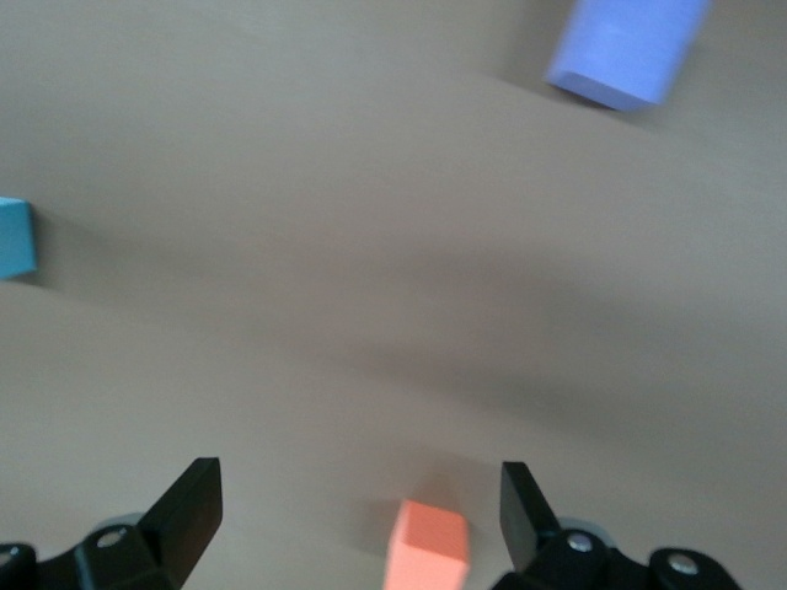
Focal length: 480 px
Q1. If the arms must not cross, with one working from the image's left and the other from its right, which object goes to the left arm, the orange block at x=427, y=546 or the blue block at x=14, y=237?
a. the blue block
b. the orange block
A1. a

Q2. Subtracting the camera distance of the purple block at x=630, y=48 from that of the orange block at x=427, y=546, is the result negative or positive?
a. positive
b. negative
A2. a

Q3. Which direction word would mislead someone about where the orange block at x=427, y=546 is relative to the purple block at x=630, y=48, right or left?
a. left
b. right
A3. b

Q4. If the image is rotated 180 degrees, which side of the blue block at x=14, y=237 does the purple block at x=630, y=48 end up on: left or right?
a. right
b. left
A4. b

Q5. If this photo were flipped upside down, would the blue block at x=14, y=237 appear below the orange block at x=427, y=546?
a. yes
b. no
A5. a

